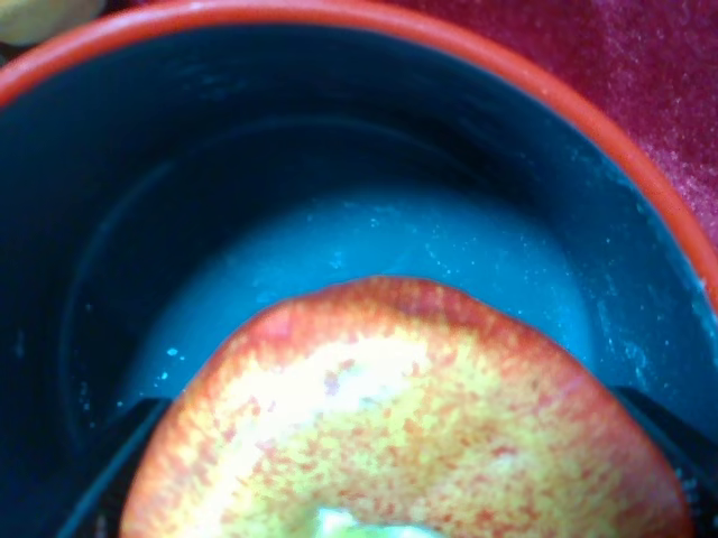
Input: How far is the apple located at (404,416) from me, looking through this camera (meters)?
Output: I'd say 0.078 meters.
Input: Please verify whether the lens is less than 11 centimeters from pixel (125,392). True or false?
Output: false
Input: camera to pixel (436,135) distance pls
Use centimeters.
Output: I'd say 14.7 centimeters.
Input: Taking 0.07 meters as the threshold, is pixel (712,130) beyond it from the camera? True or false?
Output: true
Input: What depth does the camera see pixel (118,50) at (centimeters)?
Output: I'd say 10.3 centimeters.
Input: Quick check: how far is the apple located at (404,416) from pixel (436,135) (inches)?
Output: Best guess: 3.3 inches.
